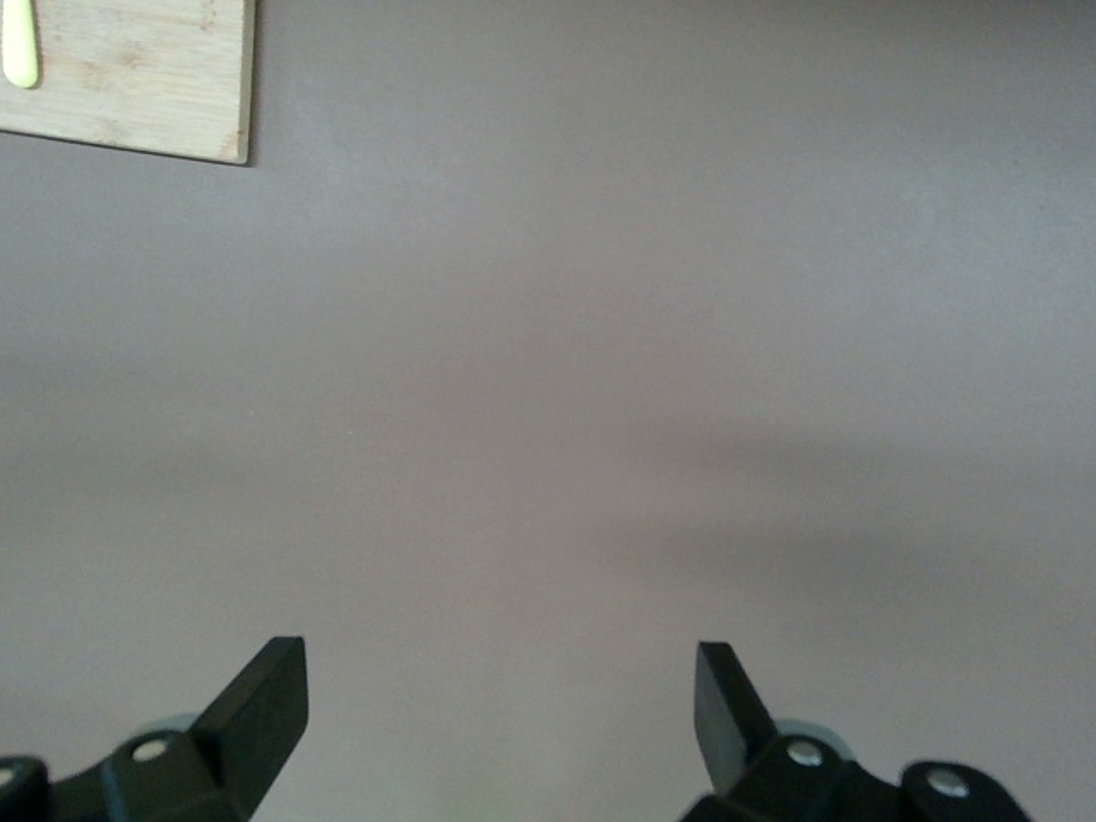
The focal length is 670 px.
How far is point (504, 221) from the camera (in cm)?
52.1
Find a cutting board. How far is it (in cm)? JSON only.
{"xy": [146, 76], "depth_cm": 49.3}
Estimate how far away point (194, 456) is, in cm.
56.8
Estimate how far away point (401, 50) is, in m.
0.496
